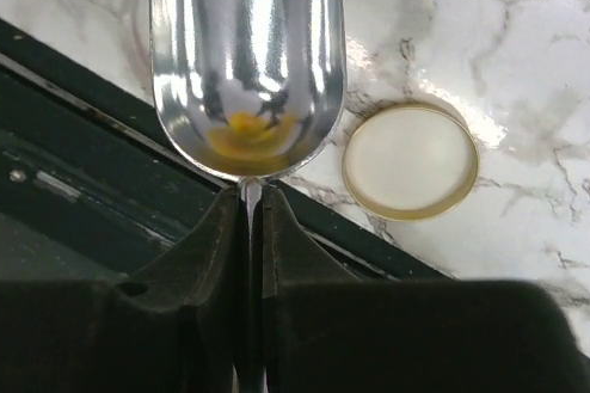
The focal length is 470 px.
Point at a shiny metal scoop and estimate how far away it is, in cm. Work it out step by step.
Position in the image: (247, 31)
Edge pixels: (151, 16), (342, 11)
Size in pixels = sqrt((342 - 151)**2 + (16 - 11)**2) = 191 px
True size ~ 5.5 cm
Distance = focal length * true size / size in pixels = 470 * 5.5 / 191 = 13.5 cm
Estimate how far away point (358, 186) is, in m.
0.32
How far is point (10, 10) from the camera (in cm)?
30.1
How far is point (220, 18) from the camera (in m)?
0.13
